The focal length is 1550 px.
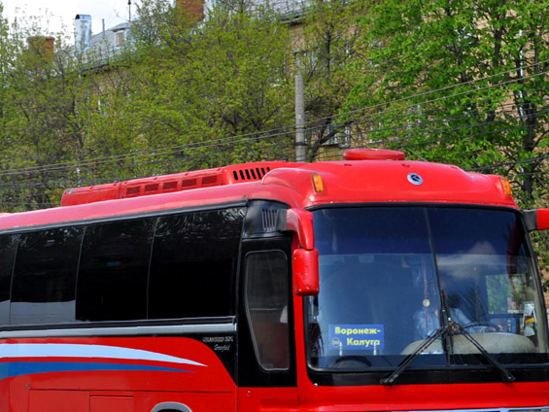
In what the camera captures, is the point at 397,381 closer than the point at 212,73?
Yes

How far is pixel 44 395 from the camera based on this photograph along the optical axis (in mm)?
15118

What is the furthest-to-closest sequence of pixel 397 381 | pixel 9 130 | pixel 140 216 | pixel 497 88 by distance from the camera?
pixel 9 130
pixel 497 88
pixel 140 216
pixel 397 381

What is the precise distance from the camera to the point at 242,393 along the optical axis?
12245 mm

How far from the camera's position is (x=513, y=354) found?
12.3 metres

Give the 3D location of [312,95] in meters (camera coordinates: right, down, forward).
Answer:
(1.13, -3.29, 46.41)

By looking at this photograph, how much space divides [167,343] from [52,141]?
40.2m

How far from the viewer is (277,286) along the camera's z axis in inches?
475

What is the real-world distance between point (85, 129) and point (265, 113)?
28.0ft

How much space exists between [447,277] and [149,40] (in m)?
38.5

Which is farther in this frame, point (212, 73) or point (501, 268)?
point (212, 73)

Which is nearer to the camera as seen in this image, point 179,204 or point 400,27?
point 179,204

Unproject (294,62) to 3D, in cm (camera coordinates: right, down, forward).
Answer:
(61, -428, 4657)

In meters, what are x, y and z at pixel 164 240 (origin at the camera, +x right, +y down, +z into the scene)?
(-0.96, 0.30, 13.58)

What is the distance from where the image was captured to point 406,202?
1234 cm

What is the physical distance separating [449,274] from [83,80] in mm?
41738

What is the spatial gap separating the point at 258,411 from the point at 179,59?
3665 cm

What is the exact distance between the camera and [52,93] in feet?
173

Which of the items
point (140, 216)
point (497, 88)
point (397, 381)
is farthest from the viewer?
point (497, 88)

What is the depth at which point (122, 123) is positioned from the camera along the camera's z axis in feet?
156

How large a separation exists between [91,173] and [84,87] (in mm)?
4581

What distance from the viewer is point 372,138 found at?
40719 millimetres

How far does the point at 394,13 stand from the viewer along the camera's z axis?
40670 mm
